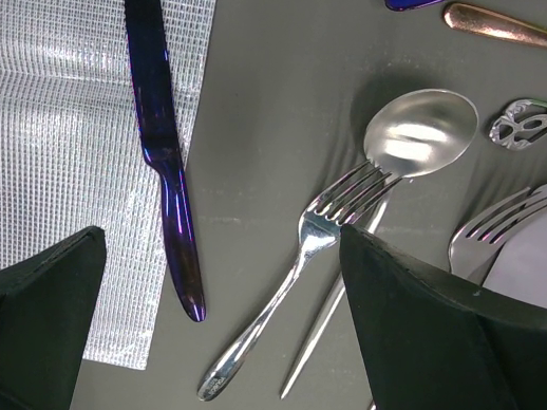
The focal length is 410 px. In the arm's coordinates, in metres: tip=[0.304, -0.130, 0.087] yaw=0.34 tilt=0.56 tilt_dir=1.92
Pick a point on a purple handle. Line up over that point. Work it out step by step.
Purple handle: pixel (164, 160)
Going straight down, the gripper lands at: (222, 177)
Error right in the image ≈ -0.029 m
Error up in the image ≈ 0.010 m
Image right, in the arm's axes = (cos(yaw), sin(yaw)) = (cos(0.34), sin(0.34)) = (0.943, 0.333)
Image up, in the arm's axes = (-sin(yaw), cos(yaw)) = (-0.333, 0.943)
Move = error right · image right + error up · image up = -0.029 · (0.943, 0.333) + 0.010 · (-0.333, 0.943) = (-0.031, 0.000) m
New position = tip + move = (0.304, -0.130) + (-0.031, 0.000) = (0.273, -0.130) m
Distance to move = √((-0.031)² + 0.000²) = 0.031 m
Lined up before the move (within 0.02 m)? 0.031 ≥ 0.02, so no
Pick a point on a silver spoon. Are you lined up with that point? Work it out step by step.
Silver spoon: pixel (421, 131)
Going straight down, the gripper lands at: (222, 177)
Error right in the image ≈ 0.091 m
Error up in the image ≈ 0.028 m
Image right, in the arm's axes = (cos(yaw), sin(yaw)) = (cos(0.34), sin(0.34)) = (0.943, 0.333)
Image up, in the arm's axes = (-sin(yaw), cos(yaw)) = (-0.333, 0.943)
Move = error right · image right + error up · image up = 0.091 · (0.943, 0.333) + 0.028 · (-0.333, 0.943) = (0.076, 0.057) m
New position = tip + move = (0.304, -0.130) + (0.076, 0.057) = (0.380, -0.073) m
Distance to move = √(0.076² + 0.057²) = 0.095 m
Lined up (within 0.02 m)? 0.095 ≥ 0.02, so no
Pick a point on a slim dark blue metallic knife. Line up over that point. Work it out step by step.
Slim dark blue metallic knife: pixel (150, 66)
Going straight down, the gripper lands at: (222, 177)
Error right in the image ≈ -0.033 m
Error up in the image ≈ 0.056 m
Image right, in the arm's axes = (cos(yaw), sin(yaw)) = (cos(0.34), sin(0.34)) = (0.943, 0.333)
Image up, in the arm's axes = (-sin(yaw), cos(yaw)) = (-0.333, 0.943)
Move = error right · image right + error up · image up = -0.033 · (0.943, 0.333) + 0.056 · (-0.333, 0.943) = (-0.050, 0.042) m
New position = tip + move = (0.304, -0.130) + (-0.050, 0.042) = (0.254, -0.088) m
Distance to move = √((-0.050)² + 0.042²) = 0.065 m
Lined up before the move (within 0.02 m)? 0.065 ≥ 0.02, so no
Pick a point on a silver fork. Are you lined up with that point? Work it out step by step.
Silver fork: pixel (344, 202)
Going straight down, the gripper lands at: (222, 177)
Error right in the image ≈ 0.065 m
Error up in the image ≈ -0.014 m
Image right, in the arm's axes = (cos(yaw), sin(yaw)) = (cos(0.34), sin(0.34)) = (0.943, 0.333)
Image up, in the arm's axes = (-sin(yaw), cos(yaw)) = (-0.333, 0.943)
Move = error right · image right + error up · image up = 0.065 · (0.943, 0.333) + (-0.014) · (-0.333, 0.943) = (0.066, 0.008) m
New position = tip + move = (0.304, -0.130) + (0.066, 0.008) = (0.370, -0.122) m
Distance to move = √(0.066² + 0.008²) = 0.066 m
Lined up (within 0.02 m)? 0.066 ≥ 0.02, so no
